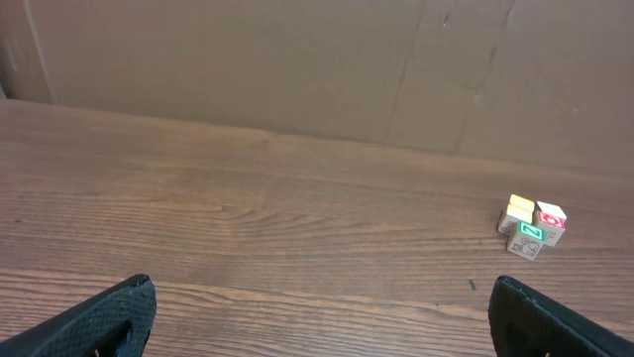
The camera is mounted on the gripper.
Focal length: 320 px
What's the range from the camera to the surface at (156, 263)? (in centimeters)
Estimated at 30.3 cm.
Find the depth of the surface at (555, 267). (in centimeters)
37.4 cm or so.
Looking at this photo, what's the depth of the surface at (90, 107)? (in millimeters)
That's 589 mm.
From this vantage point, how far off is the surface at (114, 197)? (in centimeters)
37.8 cm, roughly.
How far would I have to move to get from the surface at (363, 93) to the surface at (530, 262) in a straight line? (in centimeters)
Just about 36.2 cm.
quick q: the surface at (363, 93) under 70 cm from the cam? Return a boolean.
true
